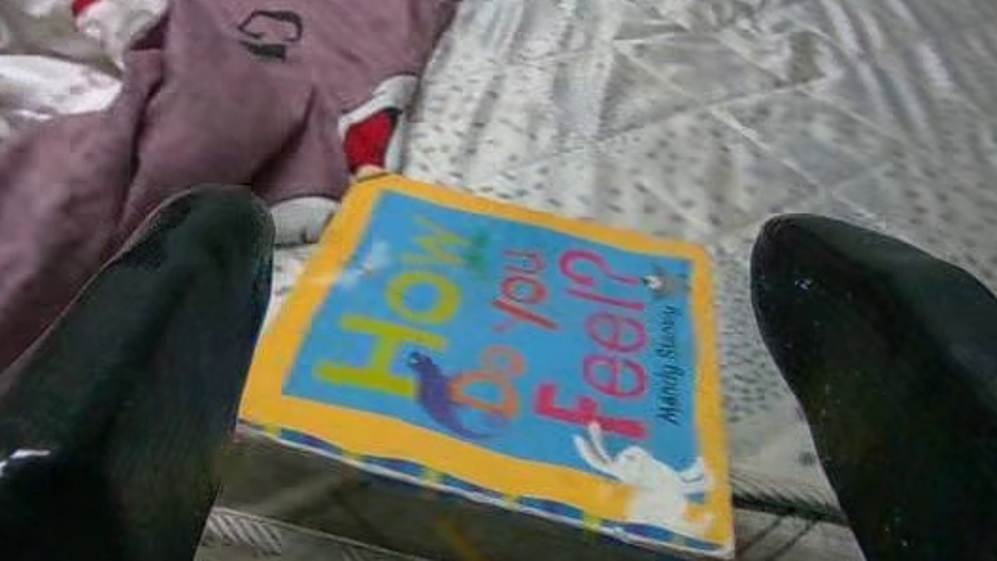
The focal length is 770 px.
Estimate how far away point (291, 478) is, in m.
0.31
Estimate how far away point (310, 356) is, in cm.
30.9
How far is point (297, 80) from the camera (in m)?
0.43
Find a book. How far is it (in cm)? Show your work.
Location: (503, 361)
Edge pixels: (283, 306), (722, 406)
Size in the image = √((722 - 283)² + (406 - 306)²) = 450 px
Real size ≈ 18.7 cm
Distance = focal length · real size / size in the image = 770 · 18.7 / 450 = 32.0 cm
